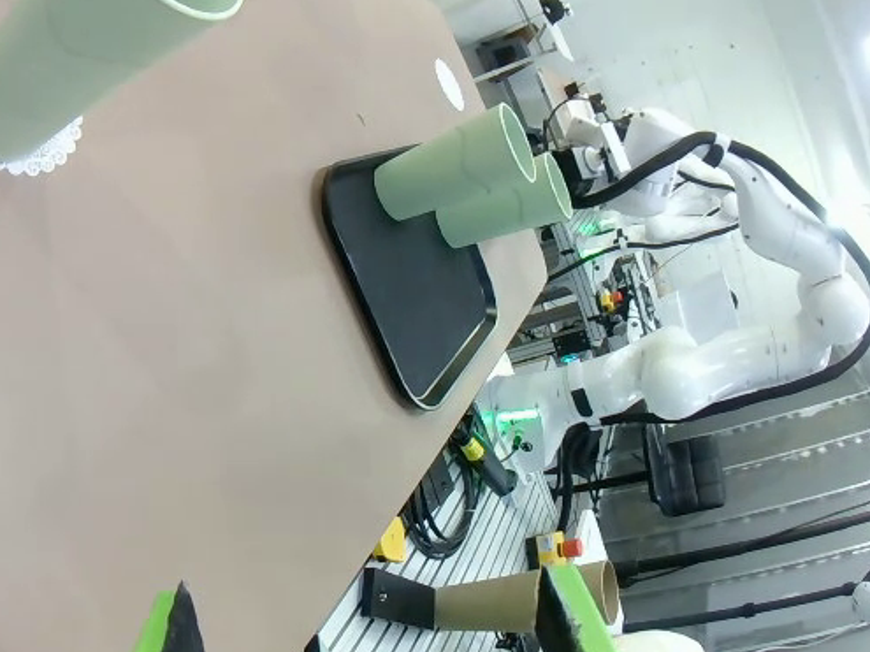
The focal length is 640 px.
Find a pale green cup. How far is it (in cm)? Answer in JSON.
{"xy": [482, 155], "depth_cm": 58.0}
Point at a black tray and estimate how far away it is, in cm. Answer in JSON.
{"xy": [422, 290], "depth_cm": 70.4}
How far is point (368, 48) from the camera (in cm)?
75.6
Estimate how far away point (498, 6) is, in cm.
357.7
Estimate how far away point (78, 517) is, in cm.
30.3
